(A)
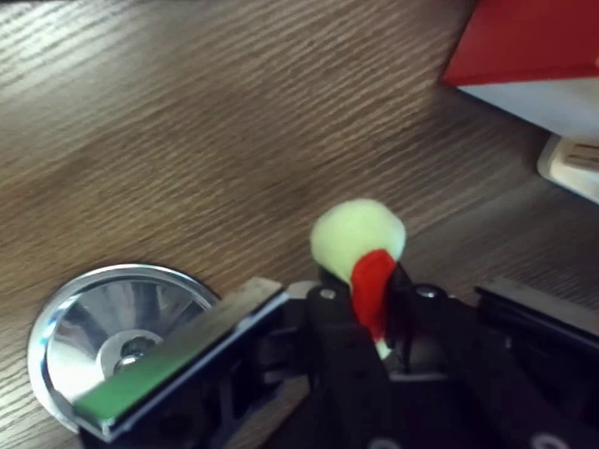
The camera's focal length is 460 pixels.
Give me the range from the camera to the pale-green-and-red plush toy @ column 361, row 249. 147 mm
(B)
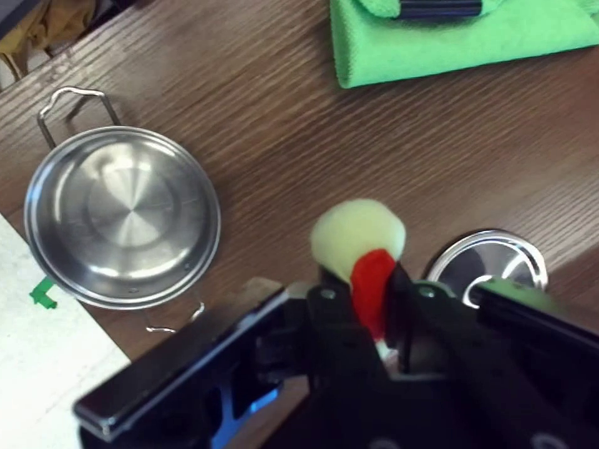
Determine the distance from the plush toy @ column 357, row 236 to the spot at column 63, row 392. 1110 mm
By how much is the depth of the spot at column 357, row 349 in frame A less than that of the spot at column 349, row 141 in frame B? 197 mm
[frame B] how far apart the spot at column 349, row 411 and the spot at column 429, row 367 37 mm
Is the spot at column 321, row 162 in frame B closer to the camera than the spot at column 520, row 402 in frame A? No
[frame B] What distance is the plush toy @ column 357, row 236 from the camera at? 156 mm
